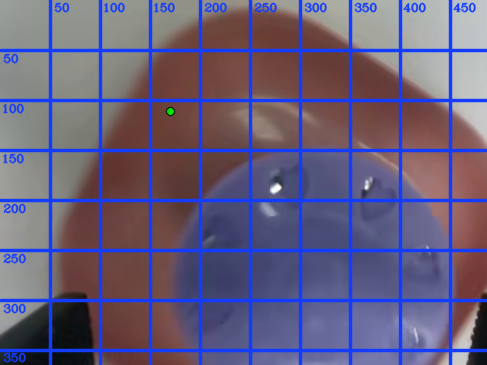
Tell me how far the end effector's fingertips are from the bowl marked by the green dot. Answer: 3.9 inches.
